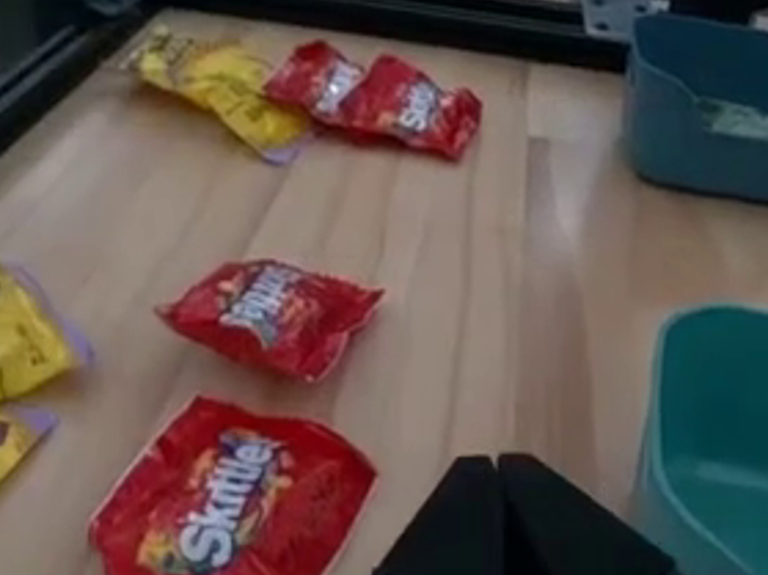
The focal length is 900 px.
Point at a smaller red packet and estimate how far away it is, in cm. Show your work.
Location: (271, 315)
Opposite edges: (188, 292), (350, 338)
Apparent size = sqrt((350 - 188)^2 + (338 - 292)^2) = 168 px
Actual size: about 5.8 cm
Depth = focal length * actual size / apparent size = 900 * 5.8 / 168 = 31.1 cm
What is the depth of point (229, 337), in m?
0.30
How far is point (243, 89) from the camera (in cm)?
45.3
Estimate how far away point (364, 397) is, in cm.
31.1
